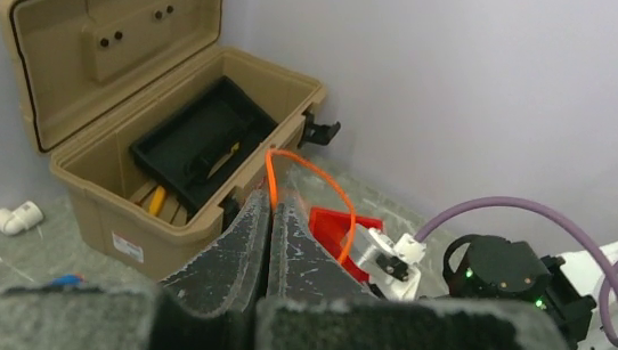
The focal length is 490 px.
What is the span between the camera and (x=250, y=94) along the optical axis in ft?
3.231

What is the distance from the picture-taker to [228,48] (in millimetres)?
957

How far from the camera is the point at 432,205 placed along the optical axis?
3.195ft

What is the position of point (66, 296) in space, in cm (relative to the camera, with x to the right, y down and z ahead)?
(-1.7, 0.9, 3.5)

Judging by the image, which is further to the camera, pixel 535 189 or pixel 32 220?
pixel 535 189

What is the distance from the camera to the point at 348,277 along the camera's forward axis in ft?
0.278

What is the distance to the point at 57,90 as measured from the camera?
0.667m

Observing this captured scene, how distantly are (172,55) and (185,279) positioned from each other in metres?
0.853

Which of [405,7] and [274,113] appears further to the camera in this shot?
[274,113]

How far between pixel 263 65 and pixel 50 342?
938 mm

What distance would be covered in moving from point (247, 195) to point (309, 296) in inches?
26.07

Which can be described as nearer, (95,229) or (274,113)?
(95,229)

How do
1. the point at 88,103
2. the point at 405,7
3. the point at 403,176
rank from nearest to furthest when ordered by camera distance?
the point at 88,103
the point at 405,7
the point at 403,176

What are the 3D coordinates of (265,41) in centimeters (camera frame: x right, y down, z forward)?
(-9.2, -28.0, 101.5)

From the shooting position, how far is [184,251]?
2.143ft

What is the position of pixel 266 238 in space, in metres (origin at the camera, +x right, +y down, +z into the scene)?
(-0.009, 0.014, 0.108)

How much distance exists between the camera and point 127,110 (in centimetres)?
77.2

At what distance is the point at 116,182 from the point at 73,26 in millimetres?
264

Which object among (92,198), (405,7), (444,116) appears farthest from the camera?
(444,116)

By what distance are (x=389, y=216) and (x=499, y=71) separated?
1.085 feet

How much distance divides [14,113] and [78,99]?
0.095 metres

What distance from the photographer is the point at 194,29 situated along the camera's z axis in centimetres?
91.1

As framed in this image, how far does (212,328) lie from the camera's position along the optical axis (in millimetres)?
43
